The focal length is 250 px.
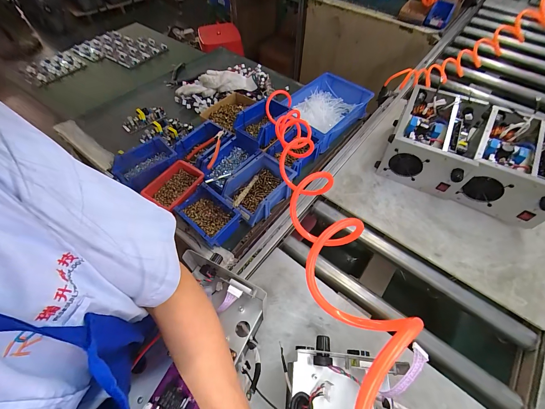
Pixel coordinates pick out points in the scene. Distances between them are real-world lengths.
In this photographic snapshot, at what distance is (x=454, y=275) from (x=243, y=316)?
1.778 feet

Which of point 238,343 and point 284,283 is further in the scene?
point 284,283

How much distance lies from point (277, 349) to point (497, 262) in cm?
60.0

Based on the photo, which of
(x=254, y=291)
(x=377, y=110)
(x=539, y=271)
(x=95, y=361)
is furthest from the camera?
(x=377, y=110)

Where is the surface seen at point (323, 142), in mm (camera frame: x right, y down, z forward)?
(157, -190, 769)

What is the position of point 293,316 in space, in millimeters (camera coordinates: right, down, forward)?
(48, 256, 569)

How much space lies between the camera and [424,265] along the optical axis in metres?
0.642

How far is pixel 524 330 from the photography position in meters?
0.554

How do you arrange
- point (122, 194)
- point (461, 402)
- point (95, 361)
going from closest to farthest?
point (95, 361) < point (122, 194) < point (461, 402)

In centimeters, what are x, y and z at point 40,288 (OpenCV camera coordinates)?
(-16.0, 5.8, 17.2)

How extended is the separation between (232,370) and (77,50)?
5.471 ft

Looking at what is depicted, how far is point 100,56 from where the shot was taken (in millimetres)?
1261

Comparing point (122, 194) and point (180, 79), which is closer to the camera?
point (122, 194)

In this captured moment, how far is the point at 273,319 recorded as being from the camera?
56.3 cm

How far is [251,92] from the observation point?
3.130 ft

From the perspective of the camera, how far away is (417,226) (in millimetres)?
695

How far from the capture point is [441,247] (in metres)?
0.662

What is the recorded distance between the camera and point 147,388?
15.29 inches

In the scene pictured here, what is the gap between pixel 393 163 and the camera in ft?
2.379

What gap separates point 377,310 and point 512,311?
315 millimetres

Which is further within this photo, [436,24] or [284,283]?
[436,24]

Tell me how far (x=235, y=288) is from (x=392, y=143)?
0.569 meters

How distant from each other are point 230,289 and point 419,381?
1.437 ft
